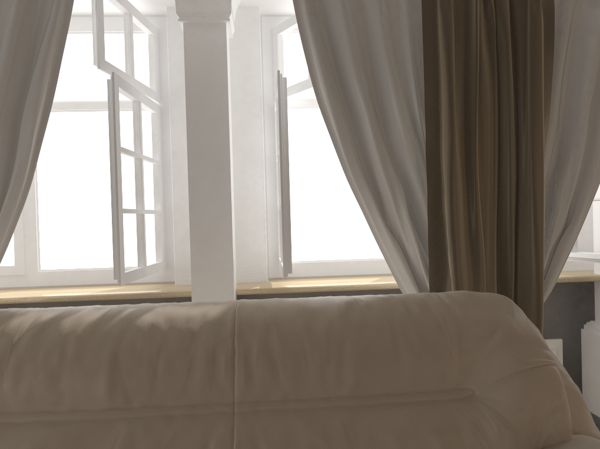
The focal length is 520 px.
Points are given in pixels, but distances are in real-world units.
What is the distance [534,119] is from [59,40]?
1.92 metres

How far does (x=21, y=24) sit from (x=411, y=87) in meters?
1.57

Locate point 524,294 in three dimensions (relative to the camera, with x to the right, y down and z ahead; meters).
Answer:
(0.92, 0.28, 2.13)

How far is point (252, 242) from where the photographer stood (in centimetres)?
285

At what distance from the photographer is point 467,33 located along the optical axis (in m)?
2.12

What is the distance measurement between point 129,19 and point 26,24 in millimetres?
592

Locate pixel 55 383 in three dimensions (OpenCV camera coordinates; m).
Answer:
(-0.63, 0.41, 1.34)

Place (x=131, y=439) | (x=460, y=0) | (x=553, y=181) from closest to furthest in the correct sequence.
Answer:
1. (x=131, y=439)
2. (x=460, y=0)
3. (x=553, y=181)

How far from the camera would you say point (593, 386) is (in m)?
2.77

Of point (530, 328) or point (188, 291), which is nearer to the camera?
point (530, 328)

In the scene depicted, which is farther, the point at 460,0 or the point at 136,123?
the point at 136,123

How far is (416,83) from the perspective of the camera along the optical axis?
2156 mm

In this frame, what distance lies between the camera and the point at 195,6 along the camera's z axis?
7.96 feet

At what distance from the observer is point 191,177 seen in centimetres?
246

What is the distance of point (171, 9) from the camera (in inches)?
110

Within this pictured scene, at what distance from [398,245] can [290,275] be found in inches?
37.4

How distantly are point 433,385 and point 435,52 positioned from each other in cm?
134

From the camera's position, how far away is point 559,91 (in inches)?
86.2

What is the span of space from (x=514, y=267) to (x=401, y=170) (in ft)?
2.03

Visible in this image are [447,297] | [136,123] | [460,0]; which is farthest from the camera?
[136,123]

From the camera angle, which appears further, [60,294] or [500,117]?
[60,294]

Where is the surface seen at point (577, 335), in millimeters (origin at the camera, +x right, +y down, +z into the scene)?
(1586, 634, 2981)

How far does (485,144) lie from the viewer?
6.99 feet
